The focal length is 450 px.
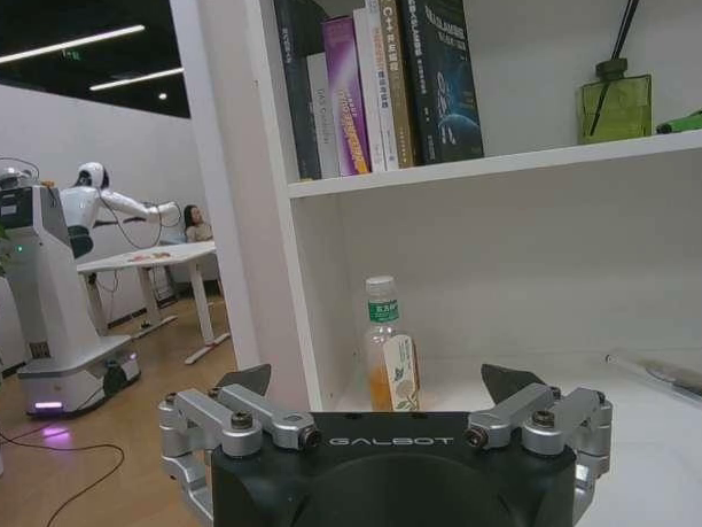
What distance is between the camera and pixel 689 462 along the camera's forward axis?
47.2cm

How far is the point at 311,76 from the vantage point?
61.9 cm

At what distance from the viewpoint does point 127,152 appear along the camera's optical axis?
488.0 centimetres

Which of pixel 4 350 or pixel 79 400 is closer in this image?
pixel 79 400

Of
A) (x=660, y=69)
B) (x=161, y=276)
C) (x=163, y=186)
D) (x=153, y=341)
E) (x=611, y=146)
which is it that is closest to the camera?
(x=611, y=146)

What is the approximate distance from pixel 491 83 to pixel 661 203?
0.325 metres

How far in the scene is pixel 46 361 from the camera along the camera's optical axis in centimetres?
251.3

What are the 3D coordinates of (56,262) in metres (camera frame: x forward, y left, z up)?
(2.488, 1.625, 0.006)

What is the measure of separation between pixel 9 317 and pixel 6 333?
0.190 m

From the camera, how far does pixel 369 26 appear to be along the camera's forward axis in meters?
0.566

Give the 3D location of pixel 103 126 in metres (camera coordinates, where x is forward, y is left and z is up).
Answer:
(4.630, 2.531, 1.400)

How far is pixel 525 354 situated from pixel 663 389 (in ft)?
0.707

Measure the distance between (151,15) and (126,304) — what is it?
368.8 centimetres

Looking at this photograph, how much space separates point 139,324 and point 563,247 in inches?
175.20

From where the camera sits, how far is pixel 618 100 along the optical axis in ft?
2.123

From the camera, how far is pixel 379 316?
0.590m

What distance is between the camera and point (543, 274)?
75.8 centimetres

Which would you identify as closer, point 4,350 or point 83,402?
point 83,402

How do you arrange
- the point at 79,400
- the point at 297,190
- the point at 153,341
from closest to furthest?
the point at 297,190
the point at 79,400
the point at 153,341

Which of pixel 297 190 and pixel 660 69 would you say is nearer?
pixel 297 190

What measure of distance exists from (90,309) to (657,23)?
3.747 metres

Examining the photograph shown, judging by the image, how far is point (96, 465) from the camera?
6.627ft

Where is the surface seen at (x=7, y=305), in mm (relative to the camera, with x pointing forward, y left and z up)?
(3357, 2564, -317)
